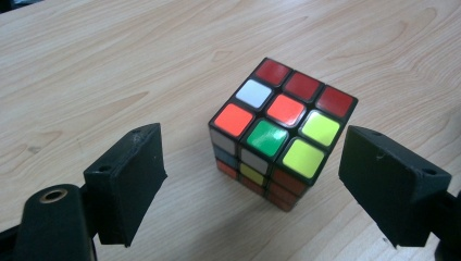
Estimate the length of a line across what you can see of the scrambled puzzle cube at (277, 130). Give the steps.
Real size ≈ 5.4 cm
Edge pixels: (225, 103), (327, 157)
Size in pixels = √((327 - 225)² + (157 - 103)²) = 115 px
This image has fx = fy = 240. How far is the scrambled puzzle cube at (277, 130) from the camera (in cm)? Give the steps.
Distance = focal length × real size / size in pixels = 240 × 5.4 / 115 = 11.3 cm
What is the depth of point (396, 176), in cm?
7.1
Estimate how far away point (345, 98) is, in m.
0.120
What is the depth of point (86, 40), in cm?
23.5
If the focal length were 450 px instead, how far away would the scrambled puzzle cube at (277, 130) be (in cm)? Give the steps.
Distance = focal length × real size / size in pixels = 450 × 5.4 / 115 = 21.1 cm
